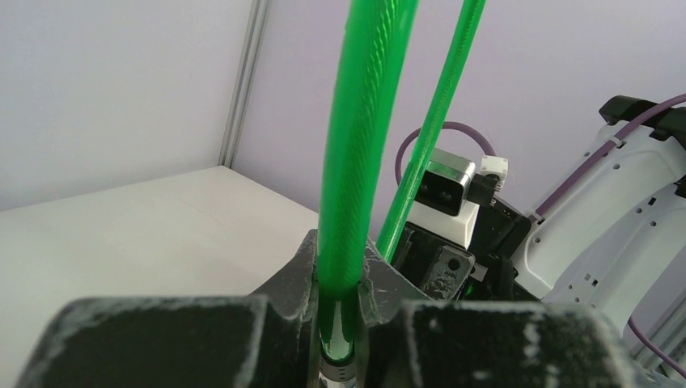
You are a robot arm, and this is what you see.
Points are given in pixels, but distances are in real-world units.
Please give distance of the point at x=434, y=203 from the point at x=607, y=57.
23.0 inches.
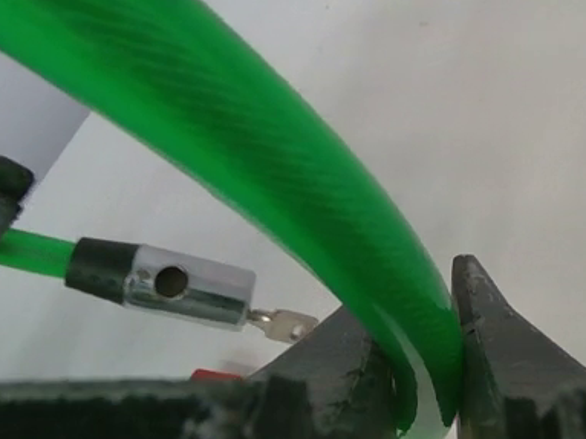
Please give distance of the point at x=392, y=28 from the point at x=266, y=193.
18.2 inches.
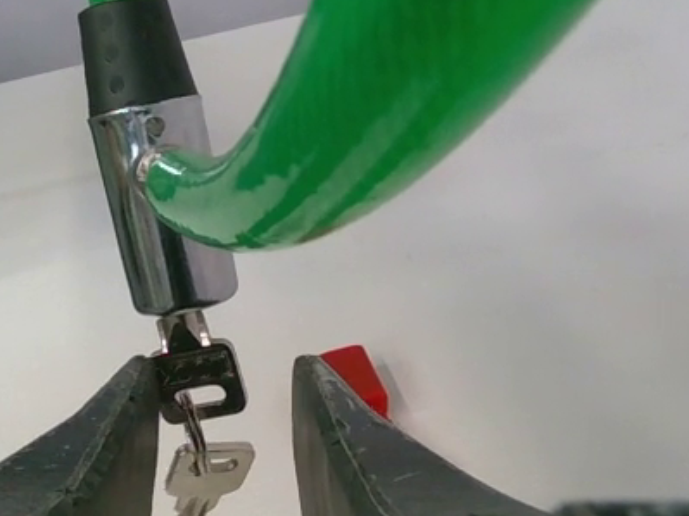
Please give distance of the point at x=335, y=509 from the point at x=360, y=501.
0.3 inches.
